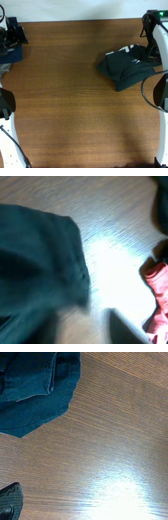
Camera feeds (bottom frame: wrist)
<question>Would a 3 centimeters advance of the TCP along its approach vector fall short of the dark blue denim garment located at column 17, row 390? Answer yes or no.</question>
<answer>yes</answer>
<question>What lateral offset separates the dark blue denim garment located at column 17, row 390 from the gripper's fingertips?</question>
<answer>6.6 centimeters to the left</answer>
